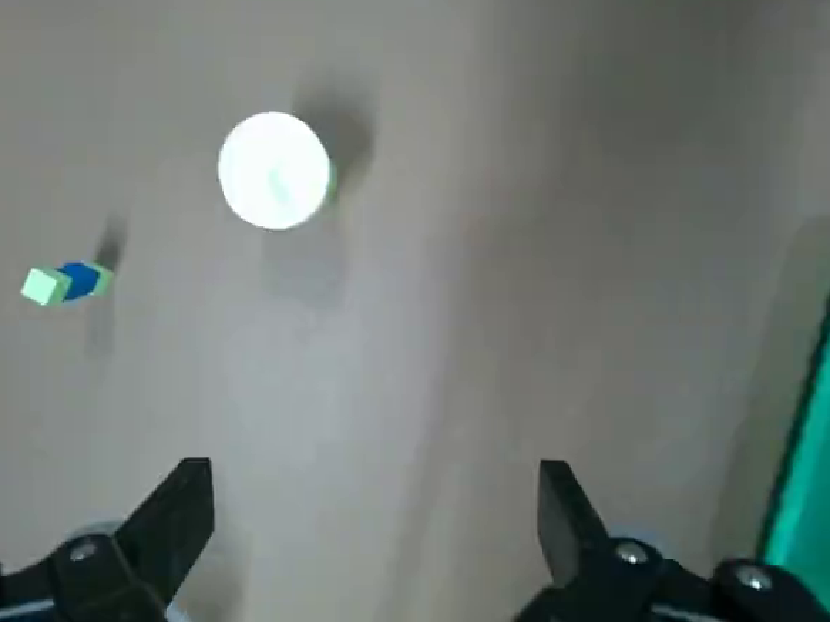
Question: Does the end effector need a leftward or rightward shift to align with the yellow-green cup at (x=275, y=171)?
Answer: Left, no doubt.

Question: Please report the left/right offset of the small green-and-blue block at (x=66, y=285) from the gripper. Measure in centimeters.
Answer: Close to 25.4 centimeters left.

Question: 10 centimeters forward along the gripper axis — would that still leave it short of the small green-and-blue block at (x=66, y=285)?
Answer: Yes.

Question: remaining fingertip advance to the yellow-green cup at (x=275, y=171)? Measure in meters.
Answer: About 0.223 meters, forward only.

